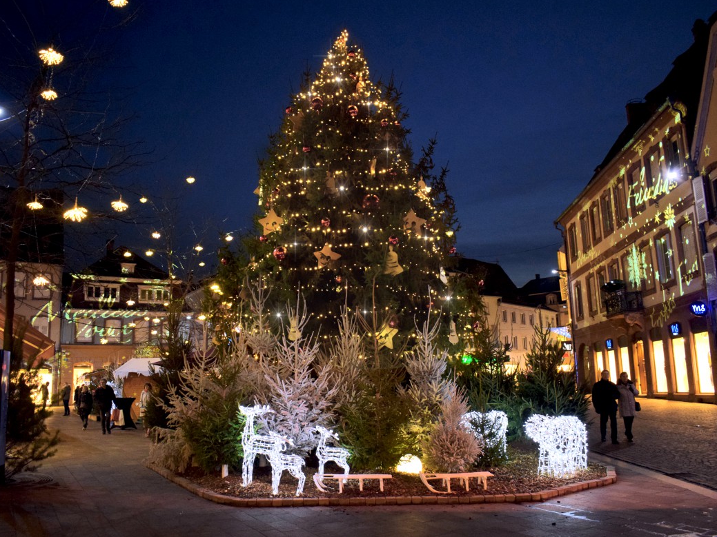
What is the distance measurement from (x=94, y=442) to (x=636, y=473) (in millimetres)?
14105

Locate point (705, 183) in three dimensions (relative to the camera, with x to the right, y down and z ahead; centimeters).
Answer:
(1358, -332, 2567)

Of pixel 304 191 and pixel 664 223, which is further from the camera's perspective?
pixel 664 223

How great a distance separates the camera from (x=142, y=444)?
689 inches

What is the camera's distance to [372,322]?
17.8m

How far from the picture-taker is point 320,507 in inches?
343

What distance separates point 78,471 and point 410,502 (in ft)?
22.4

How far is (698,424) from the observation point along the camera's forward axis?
59.8ft

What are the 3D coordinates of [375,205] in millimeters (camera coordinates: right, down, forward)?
(489, -1802, 18521)

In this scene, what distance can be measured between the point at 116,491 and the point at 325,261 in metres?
9.35

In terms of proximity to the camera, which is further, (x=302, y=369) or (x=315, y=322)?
(x=315, y=322)

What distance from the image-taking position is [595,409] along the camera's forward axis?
16.0 m

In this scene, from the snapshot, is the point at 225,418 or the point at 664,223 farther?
the point at 664,223

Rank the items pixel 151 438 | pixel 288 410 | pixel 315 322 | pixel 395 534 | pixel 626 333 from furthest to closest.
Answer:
pixel 626 333 > pixel 315 322 > pixel 151 438 > pixel 288 410 > pixel 395 534

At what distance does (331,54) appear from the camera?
2049 cm

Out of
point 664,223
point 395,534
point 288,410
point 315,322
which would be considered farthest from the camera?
point 664,223

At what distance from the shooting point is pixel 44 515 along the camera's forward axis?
804 centimetres

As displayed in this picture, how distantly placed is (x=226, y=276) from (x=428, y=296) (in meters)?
6.71

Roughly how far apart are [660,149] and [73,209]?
26097mm

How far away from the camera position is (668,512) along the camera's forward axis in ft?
26.3

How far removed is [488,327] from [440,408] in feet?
17.9

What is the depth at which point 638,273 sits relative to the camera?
3198cm

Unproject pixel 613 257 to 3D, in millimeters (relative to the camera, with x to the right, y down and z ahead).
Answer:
(13750, -598, 35376)
